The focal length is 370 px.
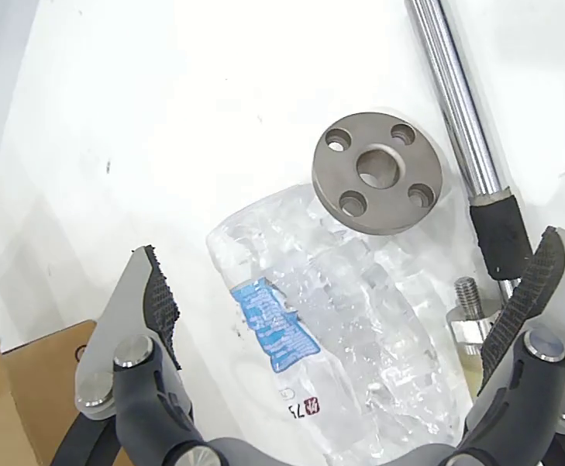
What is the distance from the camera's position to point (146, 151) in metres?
0.284

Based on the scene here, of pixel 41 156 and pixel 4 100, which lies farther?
pixel 4 100

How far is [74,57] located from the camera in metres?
0.311

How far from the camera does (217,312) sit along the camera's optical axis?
0.279 metres

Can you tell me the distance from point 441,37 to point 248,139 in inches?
4.86

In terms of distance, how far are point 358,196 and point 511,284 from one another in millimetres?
74

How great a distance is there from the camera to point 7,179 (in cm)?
44.1

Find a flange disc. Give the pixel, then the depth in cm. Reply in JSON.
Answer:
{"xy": [377, 178], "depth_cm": 15.4}

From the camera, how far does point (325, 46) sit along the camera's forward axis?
180 millimetres

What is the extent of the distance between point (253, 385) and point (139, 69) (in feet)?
0.768

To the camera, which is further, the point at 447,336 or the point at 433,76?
the point at 447,336

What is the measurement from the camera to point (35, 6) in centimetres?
148.5

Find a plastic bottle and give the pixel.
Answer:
(335, 329)

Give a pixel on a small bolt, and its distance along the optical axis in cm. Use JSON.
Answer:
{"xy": [470, 314], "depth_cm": 15.2}

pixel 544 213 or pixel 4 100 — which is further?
pixel 4 100

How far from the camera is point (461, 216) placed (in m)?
0.159

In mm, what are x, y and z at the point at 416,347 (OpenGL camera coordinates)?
(64, -60, -183)

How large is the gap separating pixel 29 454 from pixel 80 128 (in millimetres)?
237

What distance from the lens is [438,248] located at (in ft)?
0.556

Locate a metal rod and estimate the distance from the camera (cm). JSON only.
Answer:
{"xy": [455, 97], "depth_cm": 13.8}

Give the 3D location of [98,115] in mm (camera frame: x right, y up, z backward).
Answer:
(-147, 90, -308)
